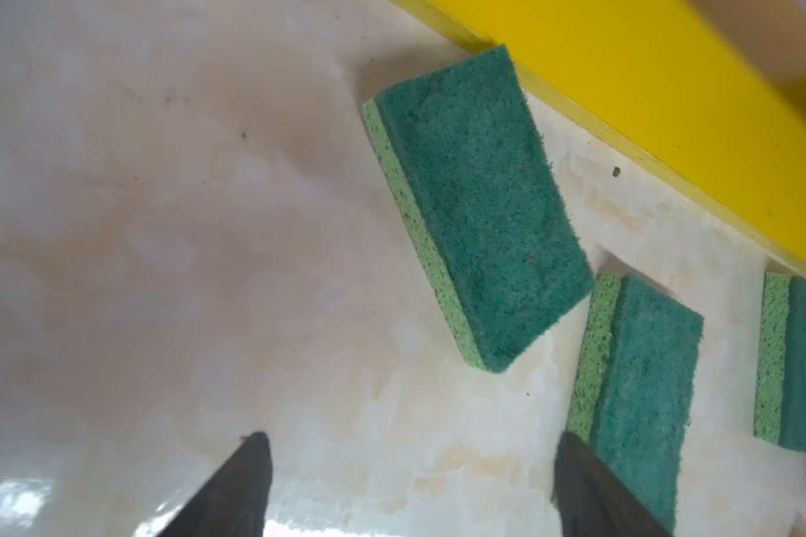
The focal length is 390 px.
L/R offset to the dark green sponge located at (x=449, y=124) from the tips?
0.018 m right

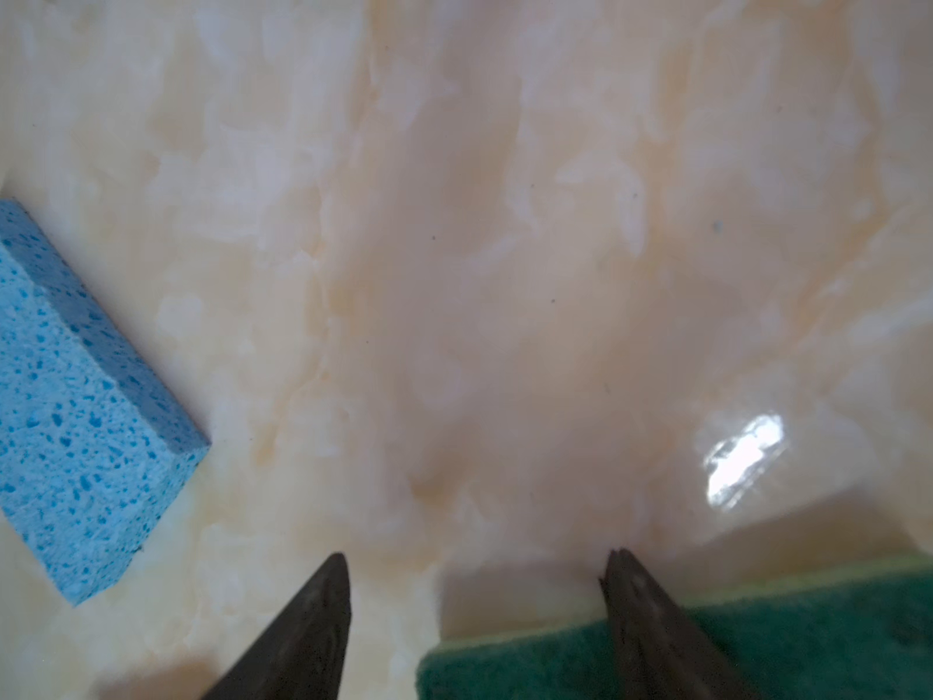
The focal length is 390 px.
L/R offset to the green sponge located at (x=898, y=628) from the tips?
0.085 m right

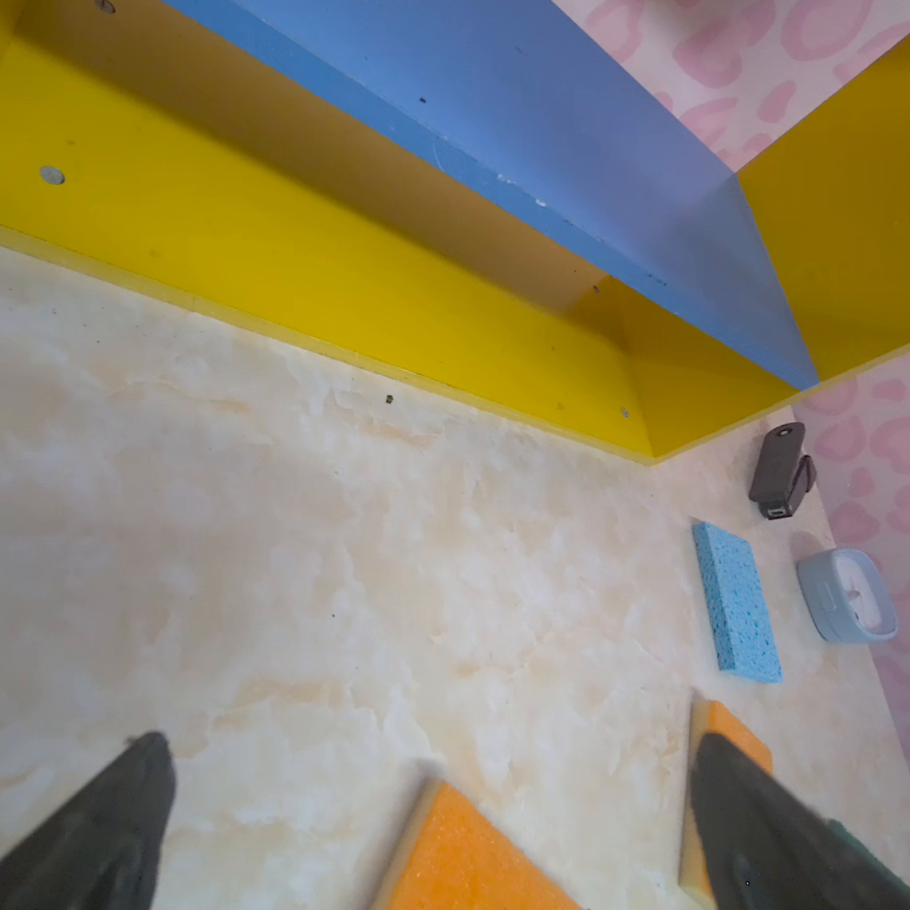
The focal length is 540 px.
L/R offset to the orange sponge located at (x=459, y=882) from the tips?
0.016 m right

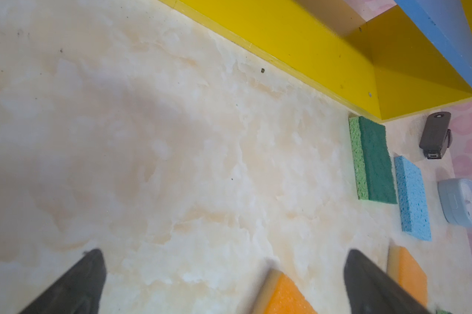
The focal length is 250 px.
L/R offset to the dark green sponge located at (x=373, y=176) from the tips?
0.216 m right

